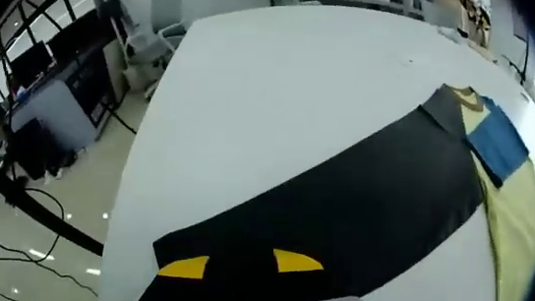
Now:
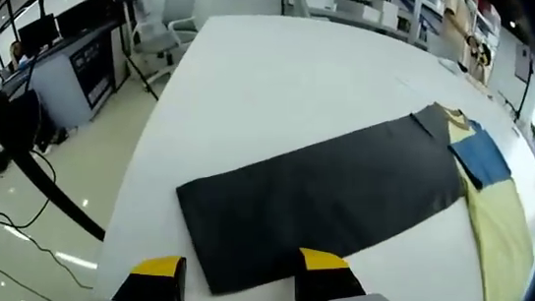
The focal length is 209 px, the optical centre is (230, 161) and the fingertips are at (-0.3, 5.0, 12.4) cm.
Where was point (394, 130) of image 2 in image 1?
[404, 131]
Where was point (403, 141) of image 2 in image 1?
[415, 145]
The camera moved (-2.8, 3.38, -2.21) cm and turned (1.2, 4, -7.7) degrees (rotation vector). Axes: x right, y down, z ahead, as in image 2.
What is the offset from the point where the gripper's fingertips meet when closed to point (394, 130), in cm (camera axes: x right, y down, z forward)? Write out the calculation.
In image 1: (404, 131)
Lens distortion: too large to triangulate
Depth by eye ≈ 19.7 cm
Right of the camera ≈ 20.2 cm
Down from the camera ≈ -3.8 cm
From the fingertips = (right, down, depth) - fingertips = (20.2, -3.8, 19.7) - (-0.3, 5.0, 12.4) = (20.5, -8.8, 7.3) cm
Would closing now pinch that exact spot? no
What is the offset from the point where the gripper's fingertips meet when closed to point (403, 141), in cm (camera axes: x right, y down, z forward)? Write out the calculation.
In image 1: (415, 145)
Lens distortion: too large to triangulate
Depth by eye ≈ 18.3 cm
Right of the camera ≈ 20.4 cm
Down from the camera ≈ -2.4 cm
From the fingertips = (right, down, depth) - fingertips = (20.4, -2.4, 18.3) - (-0.3, 5.0, 12.4) = (20.7, -7.4, 5.9) cm
Would closing now pinch that exact spot? no
